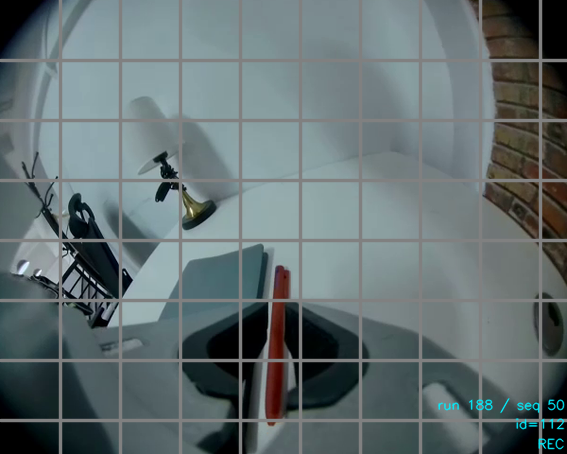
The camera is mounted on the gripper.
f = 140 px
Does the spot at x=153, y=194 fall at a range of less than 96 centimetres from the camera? yep
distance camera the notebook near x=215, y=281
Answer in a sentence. Looking through the camera, the notebook near x=215, y=281 is about 17.4 centimetres away.
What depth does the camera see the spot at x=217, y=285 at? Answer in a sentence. In camera coordinates, the spot at x=217, y=285 has a depth of 16.8 centimetres.
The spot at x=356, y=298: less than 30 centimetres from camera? yep
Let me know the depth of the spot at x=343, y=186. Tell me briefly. The spot at x=343, y=186 sits 28.2 centimetres from the camera.
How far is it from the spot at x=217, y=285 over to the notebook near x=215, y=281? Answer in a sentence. The spot at x=217, y=285 and the notebook near x=215, y=281 are 0.9 centimetres apart.
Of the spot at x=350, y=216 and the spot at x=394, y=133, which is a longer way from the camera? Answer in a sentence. Between the spot at x=350, y=216 and the spot at x=394, y=133, the greater distance from the camera belongs to the spot at x=394, y=133.
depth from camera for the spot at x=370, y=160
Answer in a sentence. The spot at x=370, y=160 has a depth from the camera of 35.3 centimetres.
